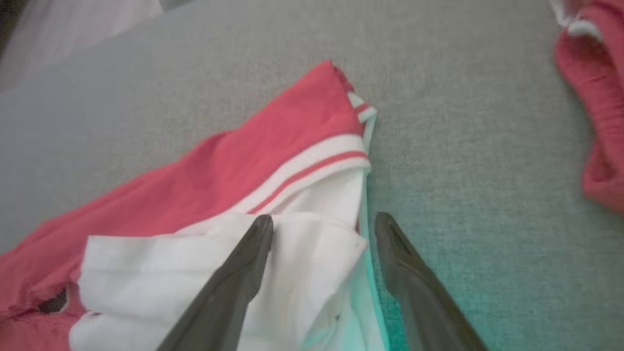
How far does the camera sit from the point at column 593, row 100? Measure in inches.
Around 3.9in
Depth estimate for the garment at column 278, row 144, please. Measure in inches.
Around 5.1in
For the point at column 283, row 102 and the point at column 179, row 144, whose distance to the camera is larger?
The point at column 179, row 144
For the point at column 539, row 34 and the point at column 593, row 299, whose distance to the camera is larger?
The point at column 539, row 34
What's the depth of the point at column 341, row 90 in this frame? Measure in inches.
Around 4.9in
